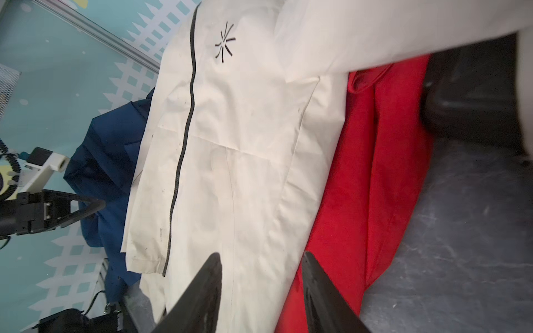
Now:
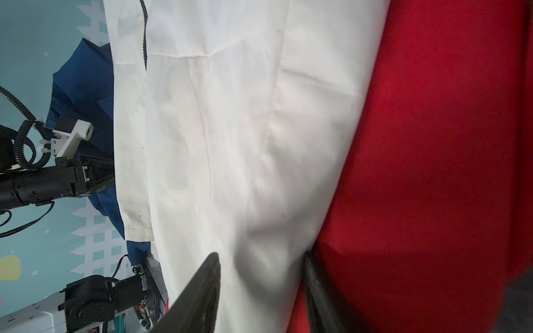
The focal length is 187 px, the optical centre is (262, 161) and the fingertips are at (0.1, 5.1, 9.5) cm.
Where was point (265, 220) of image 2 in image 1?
[274, 254]
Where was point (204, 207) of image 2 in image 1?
[228, 244]
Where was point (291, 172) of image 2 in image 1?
[288, 230]
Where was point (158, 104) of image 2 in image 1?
[200, 170]
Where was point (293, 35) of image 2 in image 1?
[293, 170]
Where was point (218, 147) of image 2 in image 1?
[242, 207]
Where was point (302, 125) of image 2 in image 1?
[294, 209]
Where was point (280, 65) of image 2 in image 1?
[286, 180]
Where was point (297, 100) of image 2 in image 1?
[292, 197]
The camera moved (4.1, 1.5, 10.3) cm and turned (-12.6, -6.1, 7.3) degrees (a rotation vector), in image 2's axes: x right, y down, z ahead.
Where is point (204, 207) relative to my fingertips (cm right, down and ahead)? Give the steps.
Match in image 1: (228, 244)
Lens distortion: small
Without the rotation = (228, 244) rotated by (12.6, 6.1, -7.3) degrees = (257, 200)
Parallax in x = 257 - 204 = 53 px
Pixels from centre = 257 - 262 = -5 px
Depth = (focal length · move right - pixels from centre · move ahead) / parallax = (187 · 4.1 - (-5) · 10.3) / 53 = (766.7 - (-51.5)) / 53 = 818.2 / 53 = 15.4 cm
Right of the camera ≈ -4.8 cm
Down from the camera ≈ 3.6 cm
Offset = (right, down, depth) - fingertips = (-4.8, 3.6, 15.4) - (0.1, 5.1, 9.5) = (-4.9, -1.5, 5.9) cm
Would closing now pinch that exact spot? no
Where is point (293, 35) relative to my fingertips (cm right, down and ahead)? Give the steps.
Match in image 1: (293, 170)
Lens distortion: small, but non-square pixels can throw off triangulation
Depth ≈ 7.5 cm
Right of the camera ≈ 1.3 cm
Down from the camera ≈ -4.7 cm
Offset = (right, down, depth) - fingertips = (1.3, -4.7, 7.5) - (0.1, 5.1, 9.5) = (1.2, -9.8, -2.0) cm
Would closing now pinch that exact spot? no
